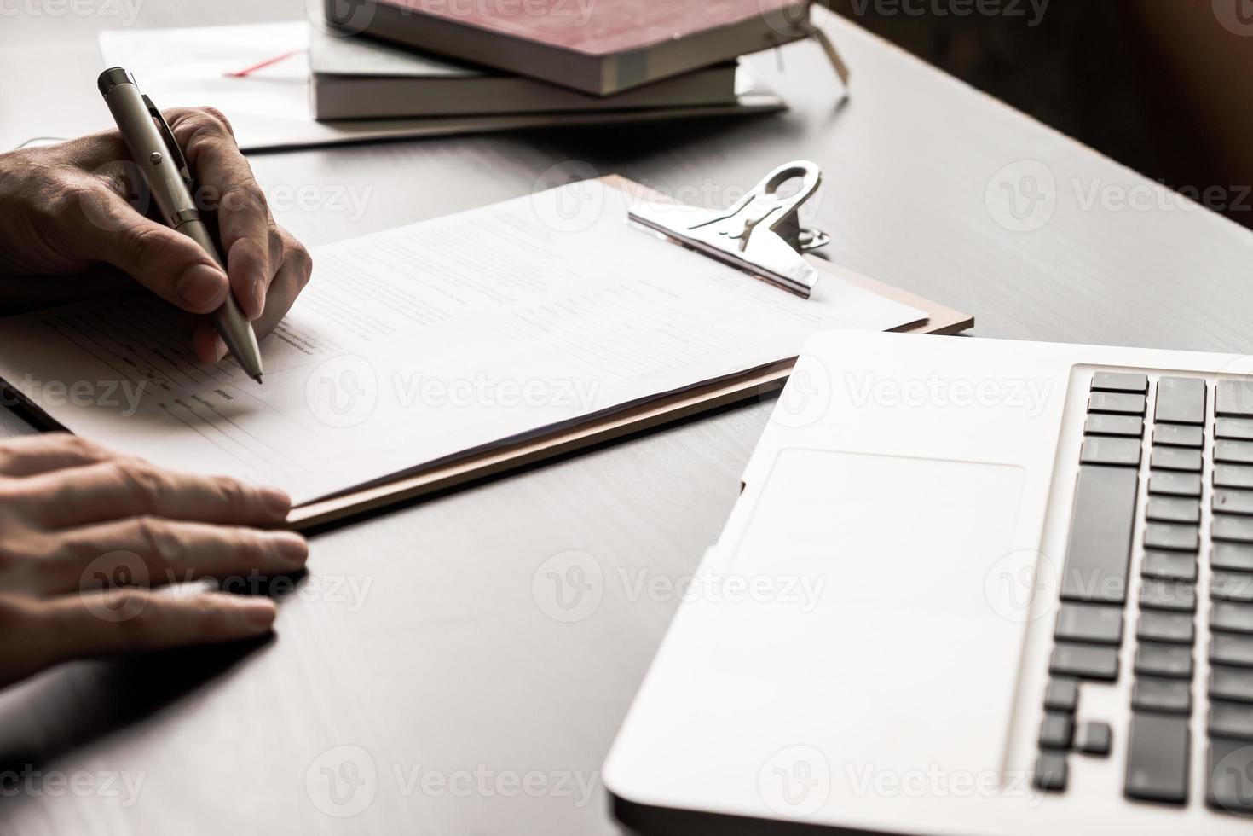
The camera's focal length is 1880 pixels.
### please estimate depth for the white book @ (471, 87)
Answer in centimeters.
~102.5cm

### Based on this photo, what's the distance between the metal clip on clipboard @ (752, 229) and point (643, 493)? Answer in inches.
~7.9in

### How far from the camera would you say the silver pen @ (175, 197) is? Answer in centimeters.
~76.5cm

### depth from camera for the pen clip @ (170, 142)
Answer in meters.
~0.798m

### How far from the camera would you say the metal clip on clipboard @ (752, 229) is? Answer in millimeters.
~834mm

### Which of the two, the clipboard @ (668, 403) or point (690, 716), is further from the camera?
the clipboard @ (668, 403)

